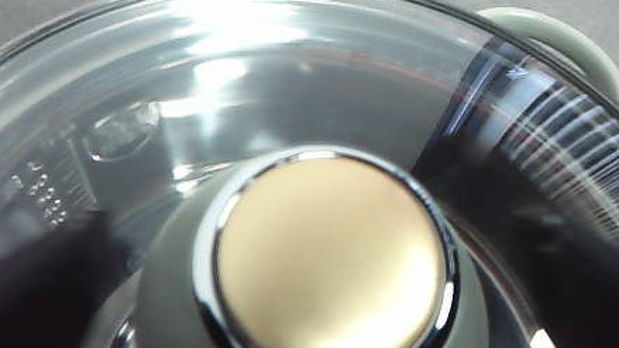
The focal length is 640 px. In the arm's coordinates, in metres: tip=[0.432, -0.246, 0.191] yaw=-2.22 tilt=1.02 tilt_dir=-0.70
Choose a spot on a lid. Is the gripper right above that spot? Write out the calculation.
Lid: at (116, 107)
Going straight down, the gripper lands at: (313, 223)
Error right in the image ≈ -0.058 m
Error up in the image ≈ 0.059 m
Image right, in the arm's axes = (cos(yaw), sin(yaw)) = (cos(-2.22), sin(-2.22)) = (-0.605, -0.797)
Image up, in the arm's axes = (-sin(yaw), cos(yaw)) = (0.797, -0.605)
Move = error right * image right + error up * image up = -0.058 * (-0.605, -0.797) + 0.059 * (0.797, -0.605) = (0.082, 0.011) m
Target = tip + move = (0.432, -0.246) + (0.082, 0.011) = (0.514, -0.235) m
Length of the move = sqrt(0.082^2 + 0.011^2) = 0.083 m
Lined up (within 0.02 m)? 0.083 >= 0.02, so no
